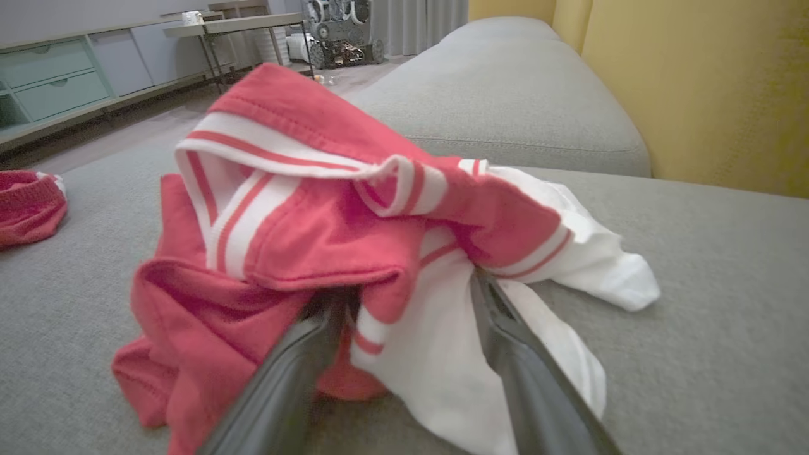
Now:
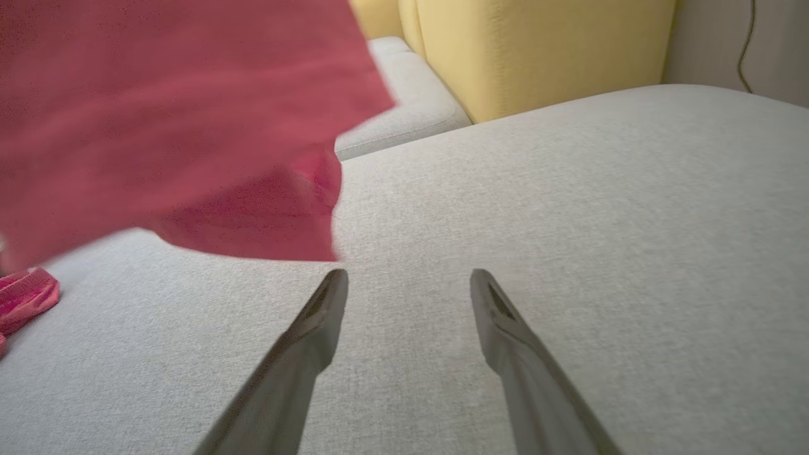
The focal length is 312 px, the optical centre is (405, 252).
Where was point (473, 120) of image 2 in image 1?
[655, 163]
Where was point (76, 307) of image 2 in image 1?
[59, 263]
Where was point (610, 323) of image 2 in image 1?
out of view
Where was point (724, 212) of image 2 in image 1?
out of view
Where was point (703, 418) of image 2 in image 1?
out of view
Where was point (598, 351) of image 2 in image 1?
out of view
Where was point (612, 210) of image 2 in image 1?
out of view
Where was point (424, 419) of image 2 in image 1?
out of view
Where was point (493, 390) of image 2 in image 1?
out of view
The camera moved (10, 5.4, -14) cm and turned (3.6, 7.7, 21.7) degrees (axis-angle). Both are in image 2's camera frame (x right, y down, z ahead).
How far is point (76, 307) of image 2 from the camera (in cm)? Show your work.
In image 1: (59, 263)
Lens distortion: too large to triangulate
Depth ≈ 30.5 cm
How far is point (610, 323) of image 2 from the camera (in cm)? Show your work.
In image 1: out of view, so can't triangulate
Depth ≈ 16.3 cm
